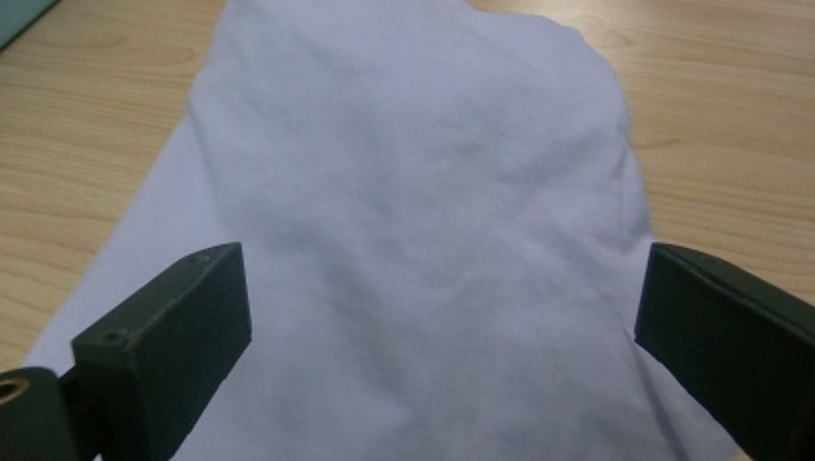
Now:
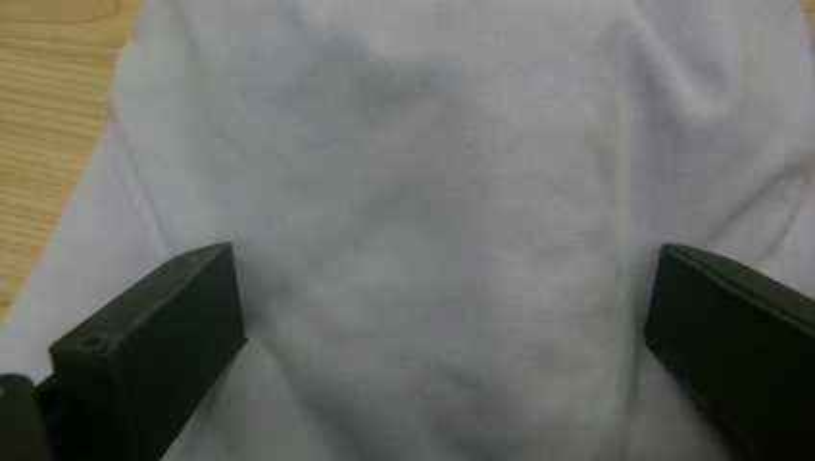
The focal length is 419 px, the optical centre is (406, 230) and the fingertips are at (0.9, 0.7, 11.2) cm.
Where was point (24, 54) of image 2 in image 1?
[133, 82]
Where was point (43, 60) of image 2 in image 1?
[145, 86]
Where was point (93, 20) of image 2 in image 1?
[176, 62]
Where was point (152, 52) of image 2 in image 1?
[216, 68]
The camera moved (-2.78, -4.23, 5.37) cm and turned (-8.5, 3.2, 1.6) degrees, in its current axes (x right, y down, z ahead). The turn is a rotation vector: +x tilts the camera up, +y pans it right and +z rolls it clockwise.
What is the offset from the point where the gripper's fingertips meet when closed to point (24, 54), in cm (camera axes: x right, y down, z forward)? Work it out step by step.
In image 1: (133, 82)
Lens distortion: small
Without the rotation = (133, 82) rotated by (8.5, -3.2, -1.6) degrees = (73, 9)
Parallax in x = 73 - 24 = 49 px
Pixels from centre = 73 - 406 = -333 px
Depth = (focal length * move right - pixels from centre * move ahead) / parallax = (419 * (-2.78) - (-333) * 5.37) / 49 = (-1164.82 - (-1788.21)) / 49 = 623.39 / 49 = 12.7 cm
Right of the camera = (x - centre x) * depth / focal length = (24 - 406) * 12.7 / 419 = -11.6 cm
Down from the camera = (y - centre y) * depth / focal length = (54 - 230) * 12.7 / 419 = -5.3 cm
Offset = (right, down, depth) - fingertips = (-11.6, -5.3, 12.7) - (0.9, 0.7, 11.2) = (-12.5, -6.0, 1.5) cm
Would the fingertips close on that exact spot? no
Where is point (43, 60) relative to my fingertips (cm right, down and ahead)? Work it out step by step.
In image 1: (145, 86)
Lens distortion: small
Without the rotation = (145, 86) rotated by (8.5, -3.2, -1.6) degrees = (87, 13)
Parallax in y = 13 - 60 = -47 px
Pixels from centre = 13 - 230 = -217 px
Depth = (focal length * move down - pixels from centre * move ahead) / parallax = (419 * (-4.23) - (-217) * 5.37) / (-47) = (-1772.37 - (-1165.29)) / (-47) = -607.08 / (-47) = 12.9 cm
Right of the camera = (x - centre x) * depth / focal length = (43 - 406) * 12.9 / 419 = -11.2 cm
Down from the camera = (y - centre y) * depth / focal length = (60 - 230) * 12.9 / 419 = -5.2 cm
Offset = (right, down, depth) - fingertips = (-11.2, -5.2, 12.9) - (0.9, 0.7, 11.2) = (-12.1, -5.9, 1.7) cm
Would the fingertips close on that exact spot? no
